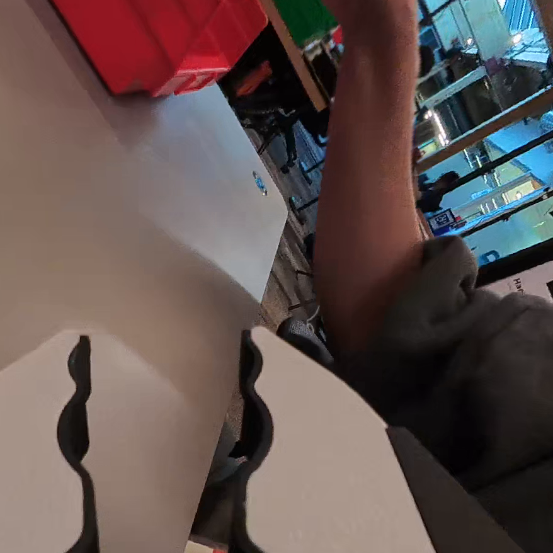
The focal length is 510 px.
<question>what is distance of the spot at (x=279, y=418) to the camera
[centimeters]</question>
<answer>9.3 centimeters</answer>
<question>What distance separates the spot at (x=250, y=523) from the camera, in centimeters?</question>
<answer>6.9 centimeters</answer>
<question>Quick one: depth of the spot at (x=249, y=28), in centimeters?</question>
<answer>55.3 centimeters</answer>
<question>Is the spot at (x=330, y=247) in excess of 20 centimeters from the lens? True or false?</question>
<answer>true</answer>
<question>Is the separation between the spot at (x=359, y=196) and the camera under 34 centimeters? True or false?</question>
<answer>false</answer>
